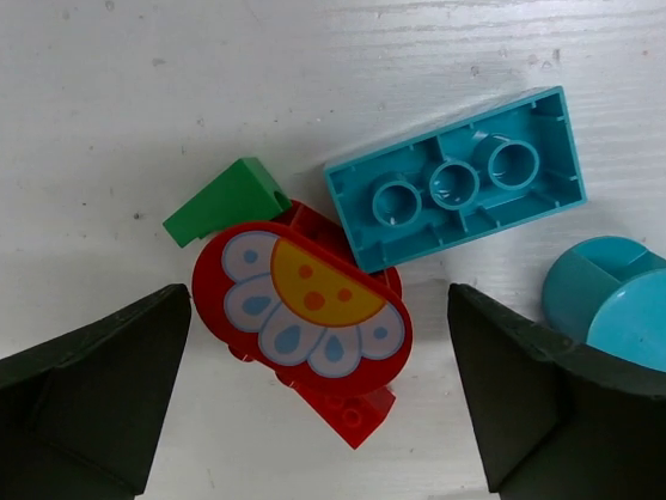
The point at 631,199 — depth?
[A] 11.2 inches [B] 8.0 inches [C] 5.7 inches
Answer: C
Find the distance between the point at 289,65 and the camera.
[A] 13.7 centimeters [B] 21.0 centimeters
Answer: A
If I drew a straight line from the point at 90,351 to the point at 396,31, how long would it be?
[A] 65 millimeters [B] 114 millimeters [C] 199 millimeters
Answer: B
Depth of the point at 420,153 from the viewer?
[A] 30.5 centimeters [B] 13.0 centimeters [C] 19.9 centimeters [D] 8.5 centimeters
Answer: B
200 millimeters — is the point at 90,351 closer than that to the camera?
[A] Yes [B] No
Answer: A
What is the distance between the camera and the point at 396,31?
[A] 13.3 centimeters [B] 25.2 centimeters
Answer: A
